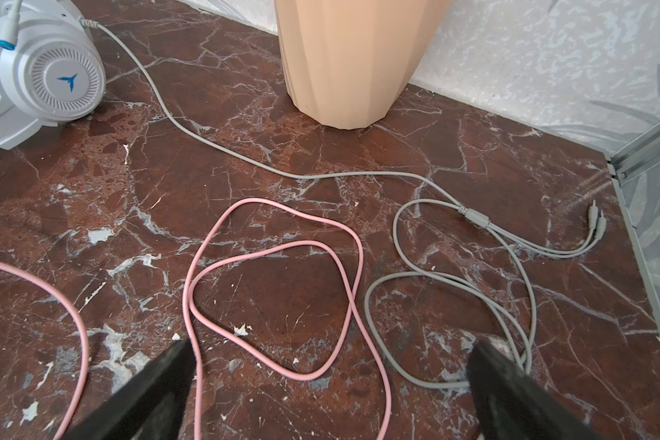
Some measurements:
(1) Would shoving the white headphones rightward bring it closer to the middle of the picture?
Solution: yes
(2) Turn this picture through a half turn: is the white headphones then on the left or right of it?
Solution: right
